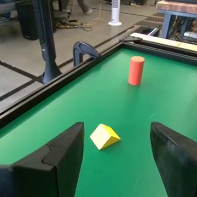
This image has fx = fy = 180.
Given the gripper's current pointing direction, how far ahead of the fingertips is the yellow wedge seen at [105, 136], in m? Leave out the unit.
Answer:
0.136
